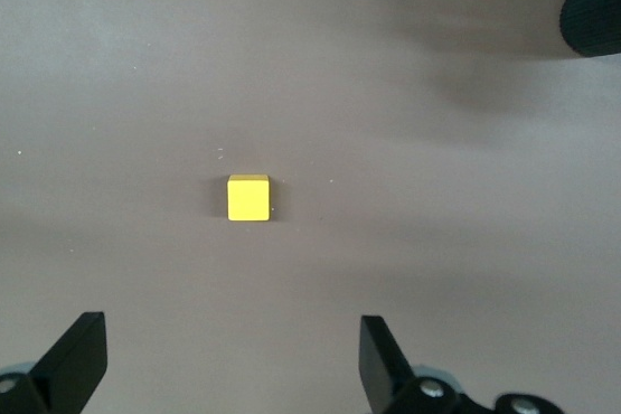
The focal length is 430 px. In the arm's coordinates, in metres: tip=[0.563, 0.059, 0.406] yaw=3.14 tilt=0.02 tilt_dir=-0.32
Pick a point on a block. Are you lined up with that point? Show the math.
Block: at (248, 189)
Where the gripper would land: (259, 185)
Gap right in the picture: about -0.012 m
Gap up in the picture: about -0.005 m
Picture right, in the arm's axes = (cos(yaw), sin(yaw)) = (cos(3.14), sin(3.14)) = (-1.000, 0.002)
Picture up, in the arm's axes = (-sin(yaw), cos(yaw)) = (-0.002, -1.000)
Move = gap right * picture right + gap up * picture up = -0.012 * (-1.000, 0.002) + (-0.005) * (-0.002, -1.000) = (0.012, 0.005) m
Target = tip + move = (0.563, 0.059) + (0.012, 0.005) = (0.575, 0.064) m
Distance to move = sqrt(0.012^2 + 0.005^2) = 0.013 m
Lined up (within 0.02 m)? 0.013 < 0.02, so yes
